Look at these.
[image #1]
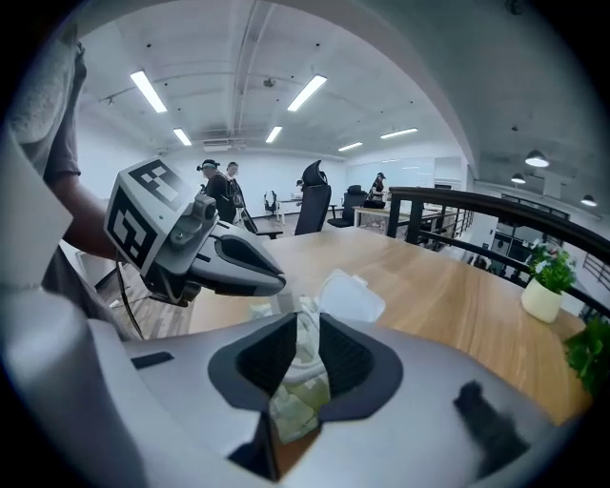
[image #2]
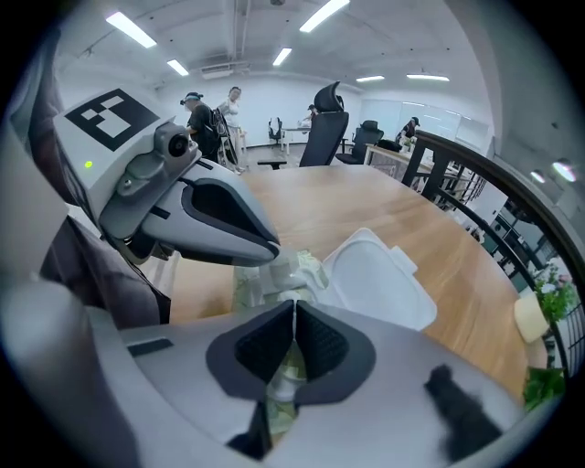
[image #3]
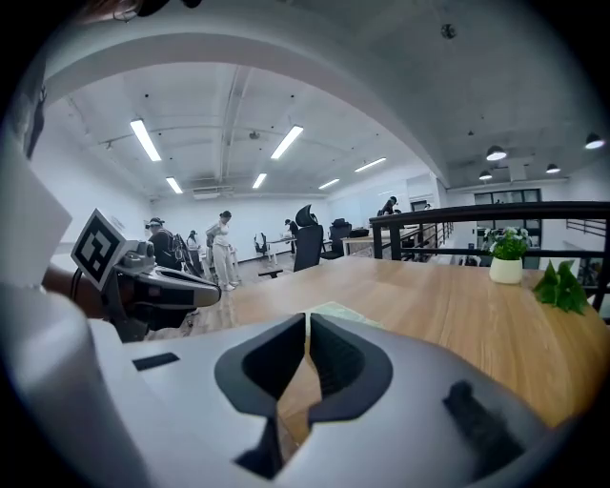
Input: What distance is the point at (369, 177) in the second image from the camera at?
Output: 0.5 m
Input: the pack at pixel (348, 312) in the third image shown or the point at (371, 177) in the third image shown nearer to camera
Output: the pack at pixel (348, 312) in the third image shown
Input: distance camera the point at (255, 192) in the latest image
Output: 5.5 m
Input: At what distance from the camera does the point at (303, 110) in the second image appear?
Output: 4.1 m
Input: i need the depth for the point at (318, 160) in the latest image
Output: 5.0 m
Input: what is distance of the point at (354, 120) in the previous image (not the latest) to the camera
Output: 4.2 m
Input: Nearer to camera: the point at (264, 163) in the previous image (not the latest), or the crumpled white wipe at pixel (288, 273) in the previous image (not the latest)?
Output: the crumpled white wipe at pixel (288, 273) in the previous image (not the latest)
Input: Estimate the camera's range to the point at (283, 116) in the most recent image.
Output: 2.5 m
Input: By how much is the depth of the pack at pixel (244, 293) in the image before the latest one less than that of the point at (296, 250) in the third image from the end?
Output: 0.4 m
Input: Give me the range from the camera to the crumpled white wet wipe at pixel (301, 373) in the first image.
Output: 0.1 m
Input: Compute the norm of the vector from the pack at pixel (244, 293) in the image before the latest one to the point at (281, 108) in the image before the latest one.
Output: 6.0 m
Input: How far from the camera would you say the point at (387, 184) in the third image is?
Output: 4.8 m
